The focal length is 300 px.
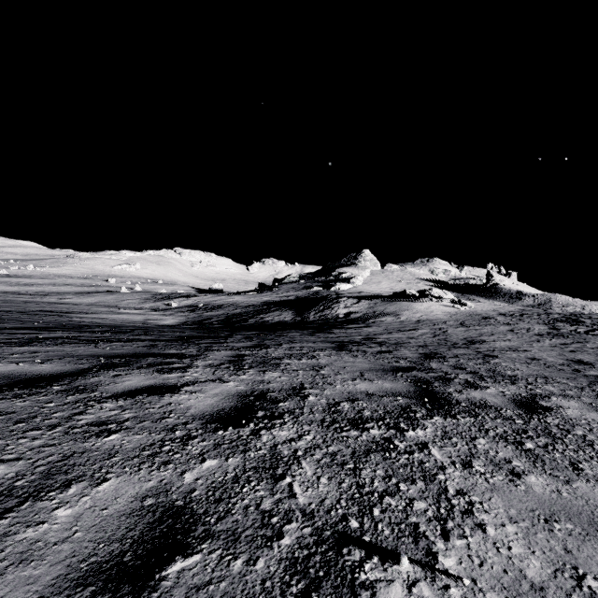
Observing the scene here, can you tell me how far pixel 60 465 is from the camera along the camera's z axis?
5.20 ft

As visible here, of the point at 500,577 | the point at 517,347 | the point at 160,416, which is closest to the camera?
the point at 500,577

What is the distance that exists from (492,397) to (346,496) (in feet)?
10.0

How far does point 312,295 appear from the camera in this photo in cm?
4772

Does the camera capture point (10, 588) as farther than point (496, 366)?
No

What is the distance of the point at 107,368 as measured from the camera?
3621mm

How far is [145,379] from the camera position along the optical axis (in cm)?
328

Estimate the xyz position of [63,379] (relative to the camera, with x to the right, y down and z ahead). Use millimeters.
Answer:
(-2406, 824, 3049)

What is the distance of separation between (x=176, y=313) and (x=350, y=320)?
709 inches

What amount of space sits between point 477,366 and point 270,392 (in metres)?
4.84

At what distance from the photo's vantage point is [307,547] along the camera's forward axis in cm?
117

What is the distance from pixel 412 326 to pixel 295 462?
16978 mm

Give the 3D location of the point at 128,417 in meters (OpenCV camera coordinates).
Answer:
(-1.29, 0.90, 2.27)

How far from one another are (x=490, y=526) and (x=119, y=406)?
8.50 feet

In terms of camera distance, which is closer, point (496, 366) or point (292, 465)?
point (292, 465)

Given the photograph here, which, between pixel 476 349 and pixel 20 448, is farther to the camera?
pixel 476 349

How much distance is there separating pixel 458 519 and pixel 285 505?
816mm

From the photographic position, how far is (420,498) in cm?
154

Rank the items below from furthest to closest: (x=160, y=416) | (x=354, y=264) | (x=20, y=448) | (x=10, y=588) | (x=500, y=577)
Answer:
(x=354, y=264), (x=160, y=416), (x=20, y=448), (x=500, y=577), (x=10, y=588)

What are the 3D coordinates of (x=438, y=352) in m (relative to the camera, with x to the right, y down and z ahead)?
(3.74, 1.44, 8.00)

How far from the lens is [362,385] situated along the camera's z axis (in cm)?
378

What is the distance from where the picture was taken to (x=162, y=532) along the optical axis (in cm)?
119

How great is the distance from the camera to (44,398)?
98.7 inches
